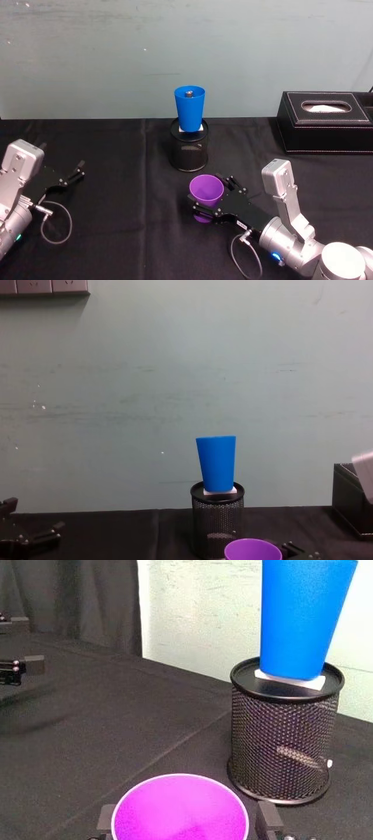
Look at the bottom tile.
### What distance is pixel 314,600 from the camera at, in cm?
23 centimetres

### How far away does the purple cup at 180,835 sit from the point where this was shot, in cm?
17 centimetres

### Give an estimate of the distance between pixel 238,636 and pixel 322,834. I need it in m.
0.62 metres

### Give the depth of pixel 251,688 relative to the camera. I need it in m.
0.25 metres

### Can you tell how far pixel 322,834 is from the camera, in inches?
10 inches

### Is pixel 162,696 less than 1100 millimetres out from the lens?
Yes

